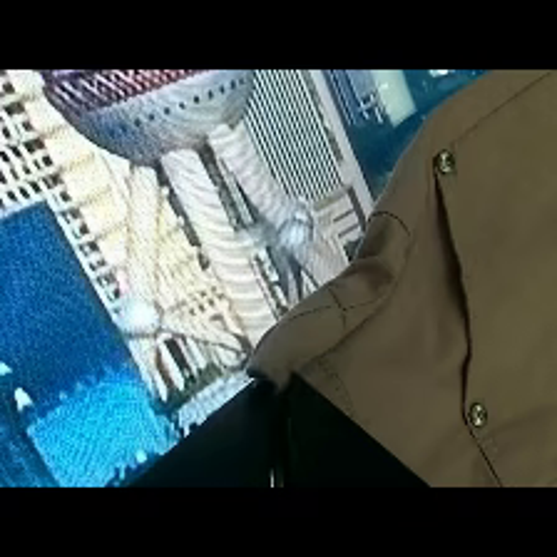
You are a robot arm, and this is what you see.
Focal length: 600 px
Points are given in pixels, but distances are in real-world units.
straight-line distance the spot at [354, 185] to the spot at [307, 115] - 38mm.
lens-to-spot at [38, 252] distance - 204mm.
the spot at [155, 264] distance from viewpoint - 225mm.
